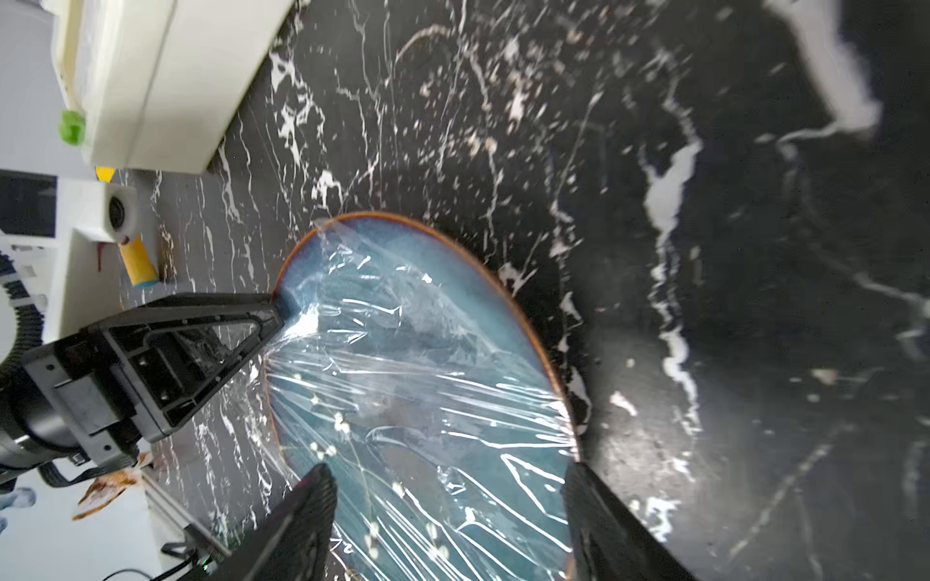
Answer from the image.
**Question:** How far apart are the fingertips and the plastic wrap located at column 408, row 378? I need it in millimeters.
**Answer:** about 83 millimetres

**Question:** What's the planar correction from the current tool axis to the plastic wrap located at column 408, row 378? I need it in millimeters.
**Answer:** left by 24 millimetres / down by 27 millimetres

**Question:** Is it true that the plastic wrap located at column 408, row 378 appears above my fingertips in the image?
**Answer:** yes

